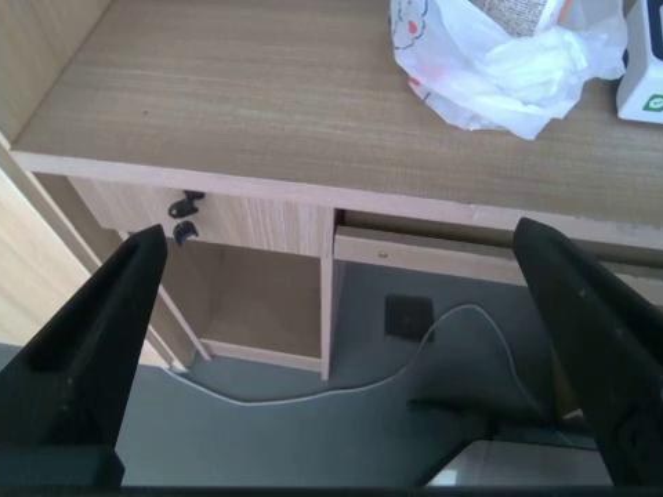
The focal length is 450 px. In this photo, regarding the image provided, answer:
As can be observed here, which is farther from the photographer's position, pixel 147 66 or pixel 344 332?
pixel 344 332

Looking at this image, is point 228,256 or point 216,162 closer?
point 216,162

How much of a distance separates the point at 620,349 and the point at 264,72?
1.409ft

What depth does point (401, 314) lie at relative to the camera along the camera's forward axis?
1033mm

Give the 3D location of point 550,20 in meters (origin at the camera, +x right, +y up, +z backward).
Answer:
(0.164, 0.172, -0.355)

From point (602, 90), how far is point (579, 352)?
0.458 metres

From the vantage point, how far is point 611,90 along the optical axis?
1.533ft

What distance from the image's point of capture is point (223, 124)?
0.413 meters

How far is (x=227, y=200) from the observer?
43.2 cm

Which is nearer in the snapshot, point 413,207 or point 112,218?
point 413,207

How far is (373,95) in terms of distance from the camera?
1.434 feet

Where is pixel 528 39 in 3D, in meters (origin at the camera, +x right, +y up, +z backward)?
(0.134, 0.144, -0.323)

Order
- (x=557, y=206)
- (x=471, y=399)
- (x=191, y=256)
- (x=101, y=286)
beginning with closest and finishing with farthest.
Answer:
1. (x=101, y=286)
2. (x=557, y=206)
3. (x=191, y=256)
4. (x=471, y=399)

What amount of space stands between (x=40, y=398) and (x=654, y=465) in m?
0.105

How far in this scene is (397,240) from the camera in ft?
1.516

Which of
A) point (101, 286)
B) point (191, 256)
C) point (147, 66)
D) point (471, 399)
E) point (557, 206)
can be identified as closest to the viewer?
point (101, 286)

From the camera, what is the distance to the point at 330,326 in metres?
0.719

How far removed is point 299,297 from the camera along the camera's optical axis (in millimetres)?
921

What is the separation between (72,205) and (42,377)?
0.479 metres

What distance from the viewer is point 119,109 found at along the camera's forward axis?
420 mm

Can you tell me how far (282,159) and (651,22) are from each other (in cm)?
35.8

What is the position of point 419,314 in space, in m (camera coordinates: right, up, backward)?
(0.194, -0.148, -1.035)

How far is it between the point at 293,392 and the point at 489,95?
738 millimetres
